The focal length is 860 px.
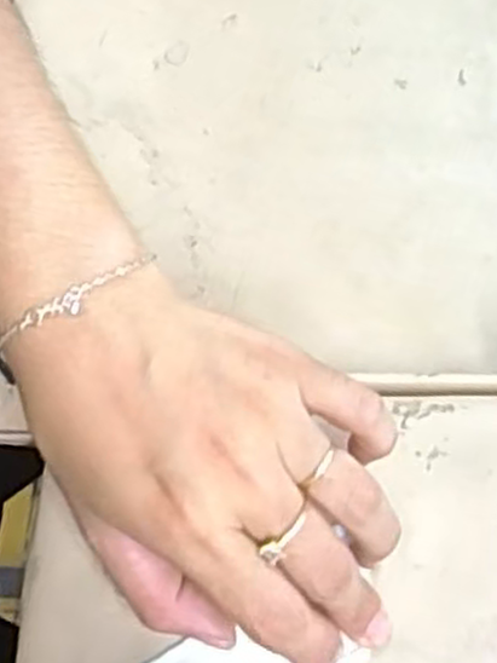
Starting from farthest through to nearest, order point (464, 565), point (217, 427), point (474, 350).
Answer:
point (474, 350), point (464, 565), point (217, 427)

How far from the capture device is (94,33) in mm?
410

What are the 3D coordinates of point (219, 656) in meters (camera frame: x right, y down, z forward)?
(-0.008, 0.104, 0.307)

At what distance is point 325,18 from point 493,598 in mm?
266

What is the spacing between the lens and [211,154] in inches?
15.53

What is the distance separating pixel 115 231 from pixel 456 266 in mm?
159

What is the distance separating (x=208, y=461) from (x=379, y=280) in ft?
0.474

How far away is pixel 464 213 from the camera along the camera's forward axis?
377 mm

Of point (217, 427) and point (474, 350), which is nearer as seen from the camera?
point (217, 427)

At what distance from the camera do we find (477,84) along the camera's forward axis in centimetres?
39.3

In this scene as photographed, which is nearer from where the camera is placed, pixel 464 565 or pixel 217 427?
pixel 217 427

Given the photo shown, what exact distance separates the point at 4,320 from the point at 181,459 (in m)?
0.072

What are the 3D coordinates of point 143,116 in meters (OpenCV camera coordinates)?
(-0.049, -0.100, 0.399)

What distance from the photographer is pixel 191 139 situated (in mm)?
396

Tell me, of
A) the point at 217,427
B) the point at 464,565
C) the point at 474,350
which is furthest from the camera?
the point at 474,350

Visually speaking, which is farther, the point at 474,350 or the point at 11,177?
the point at 474,350

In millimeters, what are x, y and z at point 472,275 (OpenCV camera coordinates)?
(98, -24, 370)

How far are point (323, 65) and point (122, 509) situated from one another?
23.4 centimetres

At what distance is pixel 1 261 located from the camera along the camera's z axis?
277 mm

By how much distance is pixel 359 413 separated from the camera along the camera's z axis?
277 mm

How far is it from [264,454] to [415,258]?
0.481ft

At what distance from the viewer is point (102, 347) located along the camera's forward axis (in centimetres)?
27.2

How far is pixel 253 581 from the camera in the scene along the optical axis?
10.24 inches
